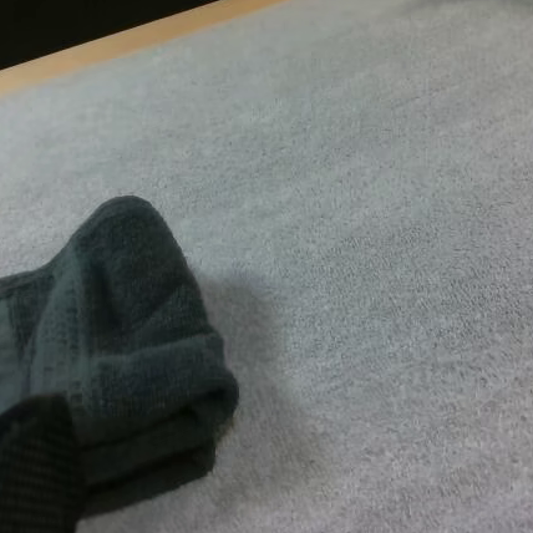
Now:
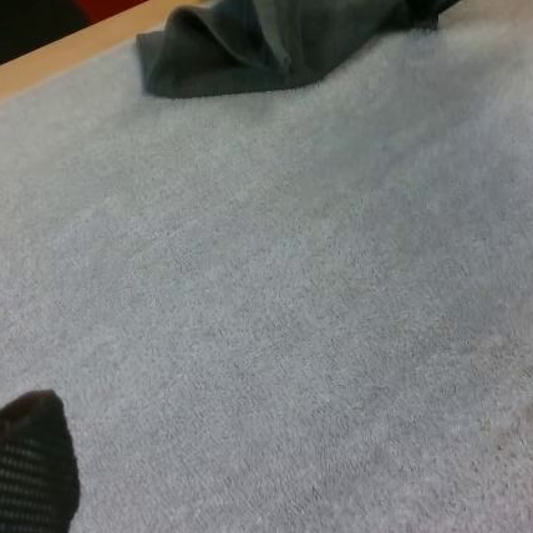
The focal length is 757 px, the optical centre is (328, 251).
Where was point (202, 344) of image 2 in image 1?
[447, 177]
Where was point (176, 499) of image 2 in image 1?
[401, 288]
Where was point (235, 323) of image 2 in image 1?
[482, 165]
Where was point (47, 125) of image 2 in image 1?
[340, 11]
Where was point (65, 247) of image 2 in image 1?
[338, 97]
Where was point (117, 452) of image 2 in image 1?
[355, 246]
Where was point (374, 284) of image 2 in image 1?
out of view
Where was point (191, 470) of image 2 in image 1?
[419, 268]
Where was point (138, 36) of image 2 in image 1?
out of view
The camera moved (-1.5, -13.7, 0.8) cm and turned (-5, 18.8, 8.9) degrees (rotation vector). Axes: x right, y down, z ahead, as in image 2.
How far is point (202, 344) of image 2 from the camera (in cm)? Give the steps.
Match in image 1: (447, 177)
Lens distortion: small
With the camera's turn undone = (447, 177) rotated by (5, -18.8, -8.9) degrees = (179, 110)
Parallax in y = 110 − 344 = -234 px
Pixels from centre = 110 − 251 = -141 px
Depth = (focal length × move down − pixels from centre × move ahead) / parallax = (757 × (-13.7) − (-141) × 0.8) / (-234) = (-10370.9 − (-112.8)) / (-234) = -10258.1 / (-234) = 43.8 cm
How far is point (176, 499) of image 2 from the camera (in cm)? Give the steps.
Match in image 1: (401, 288)
Lens distortion: small
With the camera's turn undone = (401, 288) rotated by (5, -18.8, -8.9) degrees = (150, 229)
Parallax in y = 229 − 499 = -270 px
Pixels from centre = 229 − 251 = -22 px
Depth = (focal length × move down − pixels from centre × move ahead) / parallax = (757 × (-13.7) − (-22) × 0.8) / (-270) = (-10370.9 − (-17.6)) / (-270) = -10353.3 / (-270) = 38.3 cm
